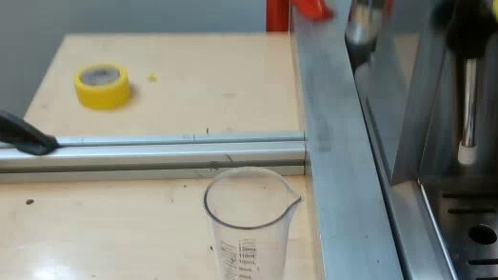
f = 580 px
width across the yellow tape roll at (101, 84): 54 millimeters
